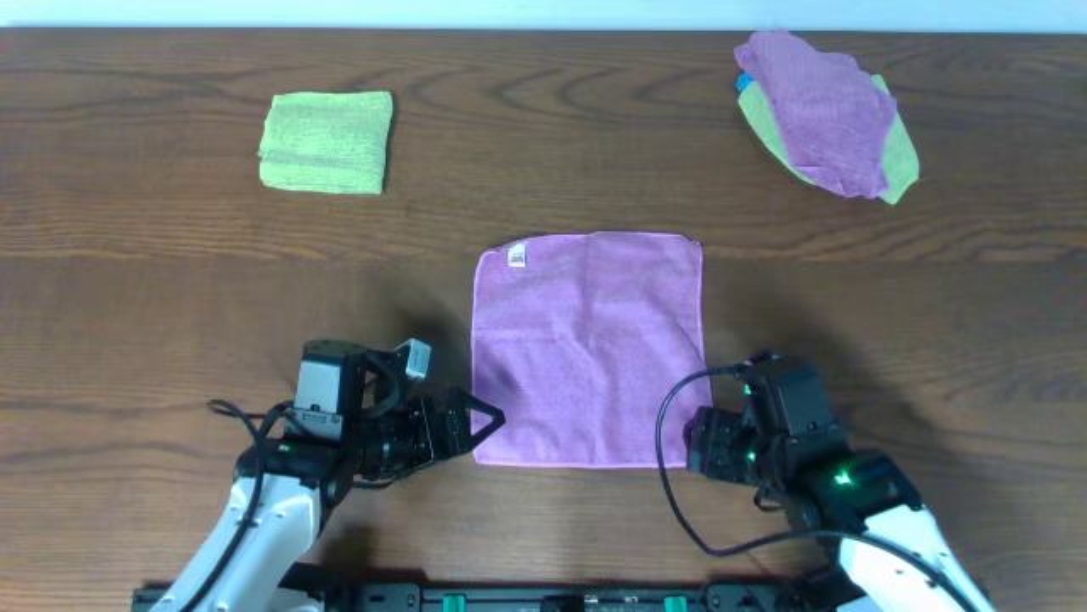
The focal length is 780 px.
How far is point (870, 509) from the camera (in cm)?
56.4
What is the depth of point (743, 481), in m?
0.754
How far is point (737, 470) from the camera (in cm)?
74.6
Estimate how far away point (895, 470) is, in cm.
58.4
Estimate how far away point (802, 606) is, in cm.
69.5
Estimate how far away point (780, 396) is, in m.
0.632
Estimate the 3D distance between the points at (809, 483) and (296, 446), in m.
0.410
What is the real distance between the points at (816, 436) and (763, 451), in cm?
8.3
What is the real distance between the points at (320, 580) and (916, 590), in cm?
48.3
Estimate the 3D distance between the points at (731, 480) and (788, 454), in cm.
12.8
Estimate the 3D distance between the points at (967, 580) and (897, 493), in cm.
7.3
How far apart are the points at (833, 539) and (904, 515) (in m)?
0.054
